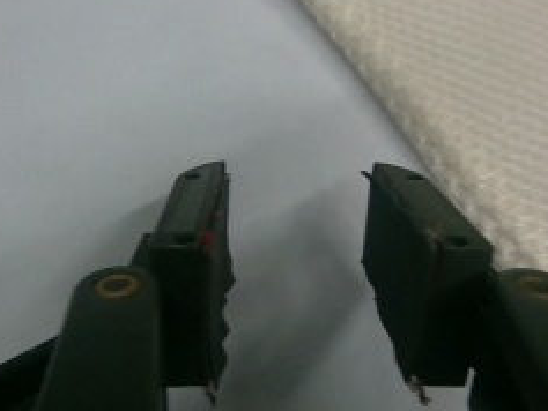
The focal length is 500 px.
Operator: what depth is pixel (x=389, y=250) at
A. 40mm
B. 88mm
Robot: B
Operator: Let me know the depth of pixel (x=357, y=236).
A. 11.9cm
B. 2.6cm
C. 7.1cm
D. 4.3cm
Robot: A
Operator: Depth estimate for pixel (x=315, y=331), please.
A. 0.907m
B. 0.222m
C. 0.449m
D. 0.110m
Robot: D
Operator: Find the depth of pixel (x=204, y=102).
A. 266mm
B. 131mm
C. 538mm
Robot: B
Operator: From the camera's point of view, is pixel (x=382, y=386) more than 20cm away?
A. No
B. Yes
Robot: A
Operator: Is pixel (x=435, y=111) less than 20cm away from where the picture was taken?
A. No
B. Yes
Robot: B
